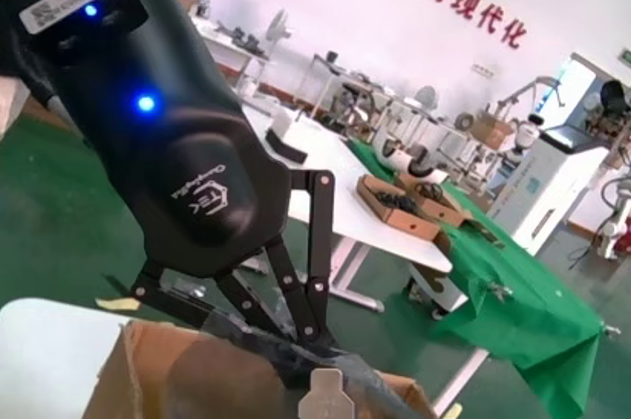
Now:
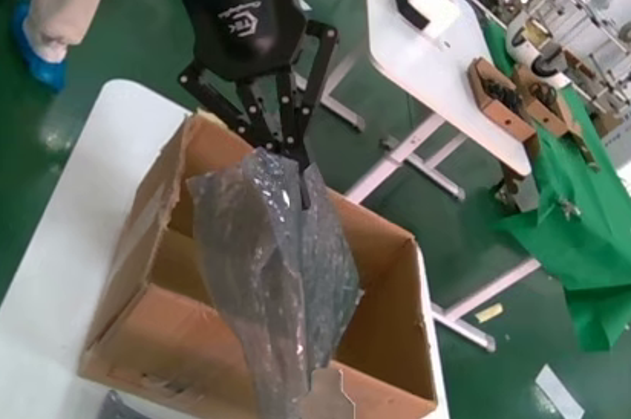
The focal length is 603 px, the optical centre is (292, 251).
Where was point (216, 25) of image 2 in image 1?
[170, 208]
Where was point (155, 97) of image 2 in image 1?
[67, 309]
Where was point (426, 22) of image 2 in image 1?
[304, 155]
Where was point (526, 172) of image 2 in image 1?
[447, 267]
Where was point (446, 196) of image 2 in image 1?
[366, 312]
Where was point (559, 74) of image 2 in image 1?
[435, 170]
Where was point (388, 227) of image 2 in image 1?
[385, 379]
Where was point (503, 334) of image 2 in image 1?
out of view
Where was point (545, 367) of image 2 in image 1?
out of view
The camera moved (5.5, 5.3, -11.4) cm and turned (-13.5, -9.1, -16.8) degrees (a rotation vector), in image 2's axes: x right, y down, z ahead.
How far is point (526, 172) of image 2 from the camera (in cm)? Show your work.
Same point in image 1: (447, 267)
Lens distortion: small
Corrected for the turn = (447, 267) rotated by (13.5, 9.1, 16.8) degrees = (565, 184)
Shift in x = 565 - 526 = 39 px
Pixels from centre = 565 - 292 = 273 px
Depth = (focal length * move right - pixels from centre * move ahead) / shift = (603 * 5.5 - 273 * (-11.4)) / 39 = (3316.5 - (-3112.2)) / 39 = 6428.7 / 39 = 164.8 cm
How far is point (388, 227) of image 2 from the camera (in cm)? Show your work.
Same point in image 1: (385, 379)
Lens distortion: small
Corrected for the turn = (385, 379) rotated by (13.5, 9.1, 16.8) degrees = (460, 274)
Shift in x = 460 - 388 = 72 px
Pixels from centre = 460 - 292 = 168 px
Depth = (focal length * move right - pixels from centre * move ahead) / shift = (603 * 5.5 - 168 * (-11.4)) / 72 = (3316.5 - (-1915.2)) / 72 = 5231.7 / 72 = 72.7 cm
